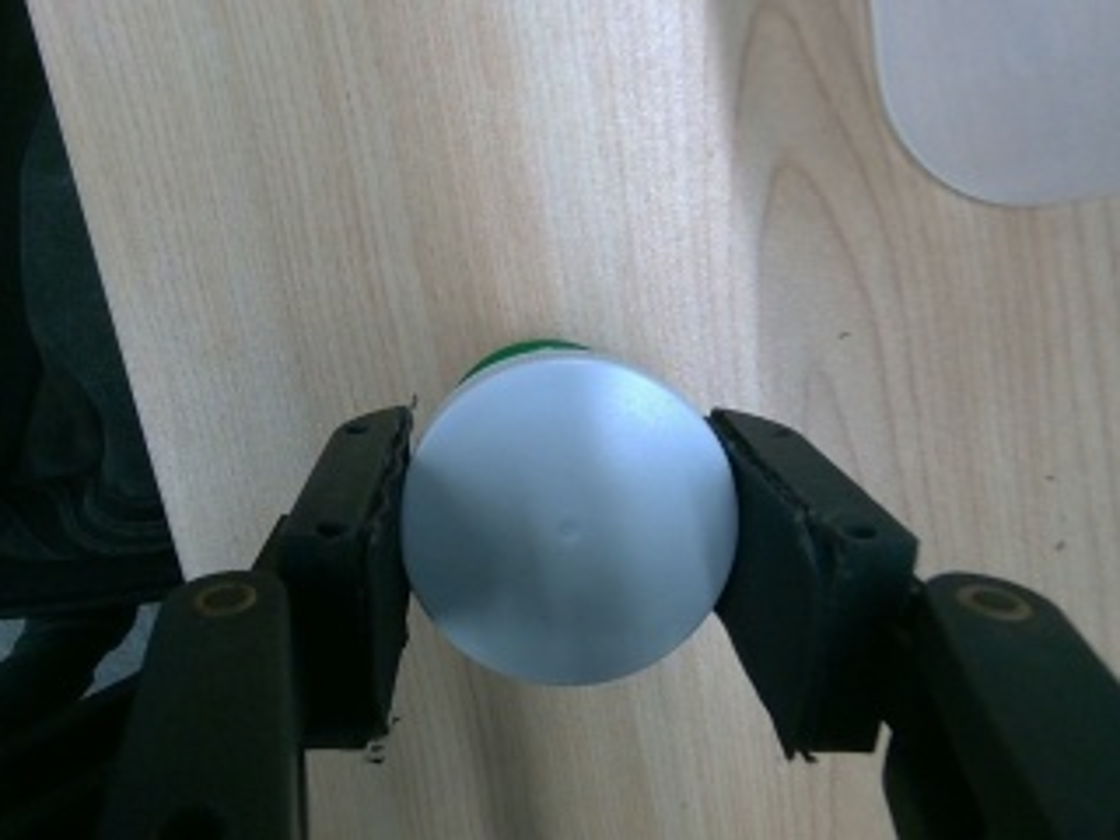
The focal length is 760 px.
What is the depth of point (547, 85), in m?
0.140
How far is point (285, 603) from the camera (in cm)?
6.8
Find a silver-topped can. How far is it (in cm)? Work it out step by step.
Pixel: (565, 526)
Edge pixels: (570, 351), (570, 684)
Size in pixels = 684 − 351 = 333 px
True size ≈ 3.8 cm
Distance = focal length × true size ÷ size in pixels = 760 × 3.8 ÷ 333 = 8.7 cm
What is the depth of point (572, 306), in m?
0.146
